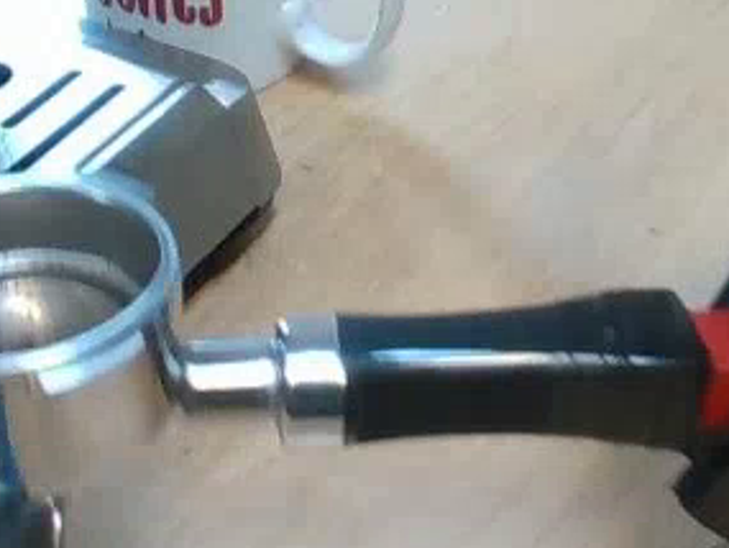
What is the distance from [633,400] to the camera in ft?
0.990

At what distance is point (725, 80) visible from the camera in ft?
1.835

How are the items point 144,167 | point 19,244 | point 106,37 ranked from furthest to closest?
point 106,37
point 144,167
point 19,244

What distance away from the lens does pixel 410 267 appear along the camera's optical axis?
0.480 m

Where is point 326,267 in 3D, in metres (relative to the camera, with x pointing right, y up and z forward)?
(-0.012, 0.002, 0.481)

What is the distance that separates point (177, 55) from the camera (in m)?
0.477

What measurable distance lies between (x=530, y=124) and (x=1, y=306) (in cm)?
26.7

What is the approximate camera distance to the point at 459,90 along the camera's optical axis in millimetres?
556

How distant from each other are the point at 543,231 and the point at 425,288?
0.154 ft

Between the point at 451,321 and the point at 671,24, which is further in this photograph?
the point at 671,24

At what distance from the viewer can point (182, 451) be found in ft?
1.383

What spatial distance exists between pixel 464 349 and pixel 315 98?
0.270 m

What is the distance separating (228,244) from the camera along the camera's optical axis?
48.8 centimetres

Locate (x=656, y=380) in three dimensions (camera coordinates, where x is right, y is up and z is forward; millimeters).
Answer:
(56, -21, 299)

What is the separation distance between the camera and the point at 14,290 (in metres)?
0.316

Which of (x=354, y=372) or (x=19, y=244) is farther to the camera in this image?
(x=19, y=244)

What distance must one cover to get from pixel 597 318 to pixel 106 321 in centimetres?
9.7

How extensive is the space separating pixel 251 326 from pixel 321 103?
0.119 metres

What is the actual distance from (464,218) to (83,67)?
129mm

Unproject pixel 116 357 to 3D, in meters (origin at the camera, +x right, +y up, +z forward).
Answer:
(-0.045, -0.015, 0.280)

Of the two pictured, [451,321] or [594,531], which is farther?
[594,531]

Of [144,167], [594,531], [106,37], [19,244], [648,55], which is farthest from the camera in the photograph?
[648,55]

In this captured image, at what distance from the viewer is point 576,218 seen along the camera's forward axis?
49.8 cm
